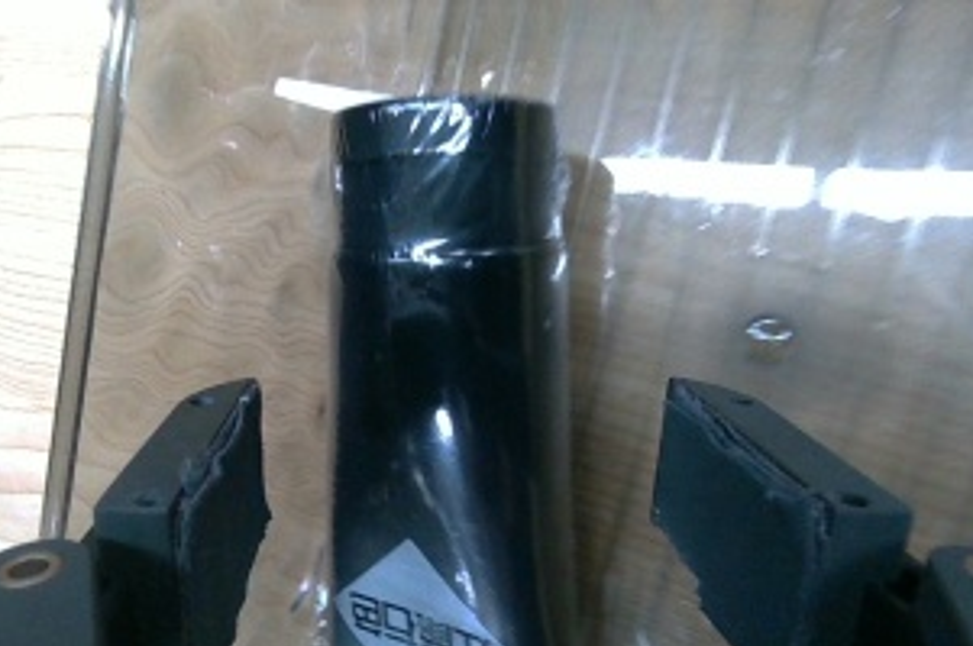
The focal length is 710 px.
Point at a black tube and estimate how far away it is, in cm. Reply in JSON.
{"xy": [454, 621], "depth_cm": 11.8}
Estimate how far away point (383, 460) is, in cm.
11.7
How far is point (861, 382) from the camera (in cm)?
11.4
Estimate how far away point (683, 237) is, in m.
0.124
